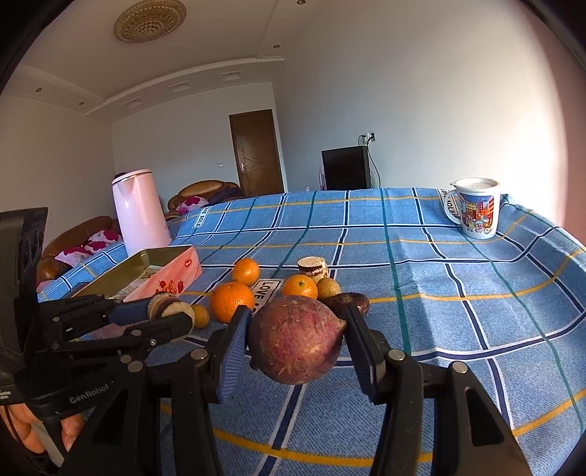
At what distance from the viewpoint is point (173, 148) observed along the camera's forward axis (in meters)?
3.553

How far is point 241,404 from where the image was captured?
12.8 centimetres

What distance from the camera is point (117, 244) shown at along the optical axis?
0.518 metres

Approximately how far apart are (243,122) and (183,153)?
1.333m

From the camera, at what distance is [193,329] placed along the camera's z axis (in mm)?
208

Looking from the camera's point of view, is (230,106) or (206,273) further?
(230,106)

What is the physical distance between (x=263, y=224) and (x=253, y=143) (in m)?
4.222

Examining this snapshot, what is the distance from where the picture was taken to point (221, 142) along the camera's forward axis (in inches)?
150.95

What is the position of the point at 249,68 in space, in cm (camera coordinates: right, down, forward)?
(-80.0, -322.1, 290.0)

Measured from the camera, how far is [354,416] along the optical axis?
11.0 cm

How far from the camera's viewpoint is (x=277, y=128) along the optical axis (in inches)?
160.71

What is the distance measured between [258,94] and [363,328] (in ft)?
16.087

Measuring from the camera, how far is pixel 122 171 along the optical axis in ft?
10.878

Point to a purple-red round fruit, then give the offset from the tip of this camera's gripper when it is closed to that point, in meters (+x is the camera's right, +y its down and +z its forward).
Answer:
(296, 339), offset (-0.001, 0.000, -0.039)

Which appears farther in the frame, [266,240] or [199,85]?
[199,85]

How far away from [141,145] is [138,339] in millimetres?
4848

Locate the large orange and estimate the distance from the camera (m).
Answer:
[232,300], 0.209 m

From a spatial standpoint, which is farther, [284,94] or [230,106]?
[230,106]

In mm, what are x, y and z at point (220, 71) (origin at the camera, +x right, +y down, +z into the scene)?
(-1293, -3094, 2772)
